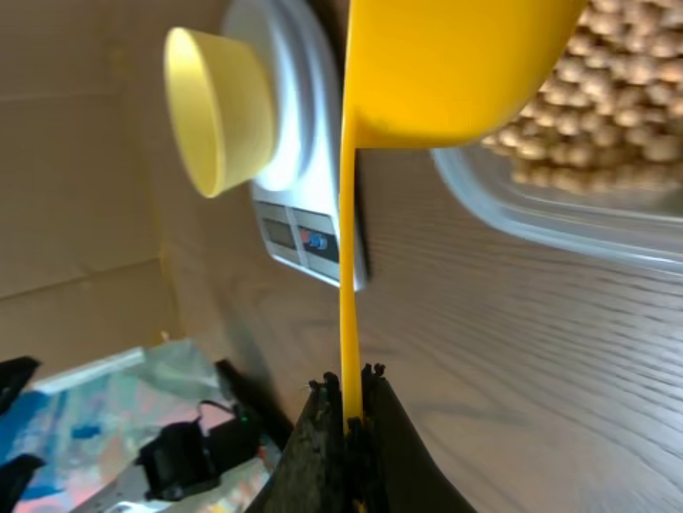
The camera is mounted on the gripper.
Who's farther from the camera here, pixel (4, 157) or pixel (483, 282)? Pixel (4, 157)
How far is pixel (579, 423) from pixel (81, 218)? 103.1 cm
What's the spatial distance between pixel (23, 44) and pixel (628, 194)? 111.2 cm
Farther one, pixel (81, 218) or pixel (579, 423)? Pixel (81, 218)
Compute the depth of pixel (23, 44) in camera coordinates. 88.8 cm
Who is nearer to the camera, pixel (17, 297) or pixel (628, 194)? Pixel (628, 194)
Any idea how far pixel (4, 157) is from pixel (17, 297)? 28.3 cm
